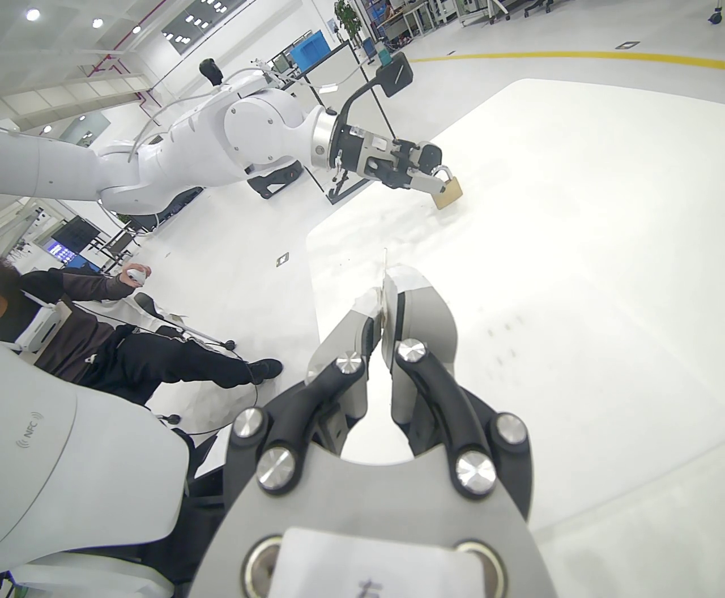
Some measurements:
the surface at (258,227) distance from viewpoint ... 2737 millimetres
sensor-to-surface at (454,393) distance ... 74 millimetres
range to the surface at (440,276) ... 347 millimetres
